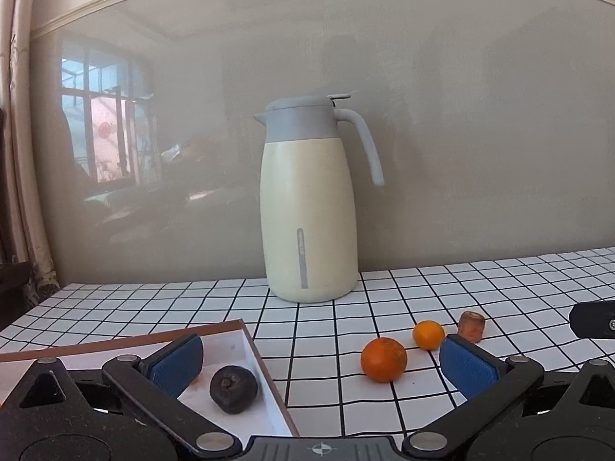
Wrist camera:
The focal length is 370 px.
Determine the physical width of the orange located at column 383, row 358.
4.2 cm.
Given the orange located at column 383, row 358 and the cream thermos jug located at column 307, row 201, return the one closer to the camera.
The orange.
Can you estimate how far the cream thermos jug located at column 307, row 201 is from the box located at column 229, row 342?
19.9 cm.
